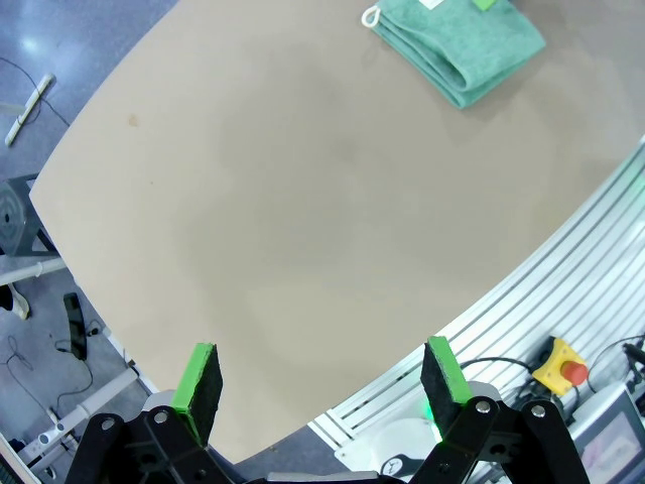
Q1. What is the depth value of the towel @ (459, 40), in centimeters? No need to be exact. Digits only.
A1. 38

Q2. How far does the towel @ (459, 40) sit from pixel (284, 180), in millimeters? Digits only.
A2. 284

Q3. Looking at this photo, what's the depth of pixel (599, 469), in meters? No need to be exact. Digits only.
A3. 0.52

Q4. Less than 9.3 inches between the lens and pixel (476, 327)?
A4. No

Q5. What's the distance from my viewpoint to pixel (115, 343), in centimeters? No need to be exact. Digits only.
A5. 150

